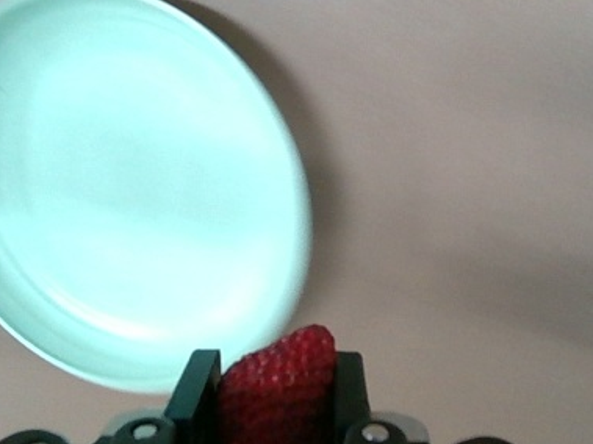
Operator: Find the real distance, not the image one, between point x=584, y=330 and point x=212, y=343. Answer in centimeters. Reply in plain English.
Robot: Point x=584, y=330 and point x=212, y=343 are 17.8 cm apart.
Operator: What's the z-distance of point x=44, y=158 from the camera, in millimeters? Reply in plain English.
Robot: From where the picture was taken, point x=44, y=158 is about 313 mm away.
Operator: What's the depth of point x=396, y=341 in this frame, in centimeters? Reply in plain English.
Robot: The range from the camera to point x=396, y=341 is 30.1 cm.
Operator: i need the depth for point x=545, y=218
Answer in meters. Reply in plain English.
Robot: The distance from the camera to point x=545, y=218 is 0.261 m.
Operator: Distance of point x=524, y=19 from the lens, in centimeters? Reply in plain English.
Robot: Point x=524, y=19 is at a depth of 23.6 cm.
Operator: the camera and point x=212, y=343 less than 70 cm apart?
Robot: yes
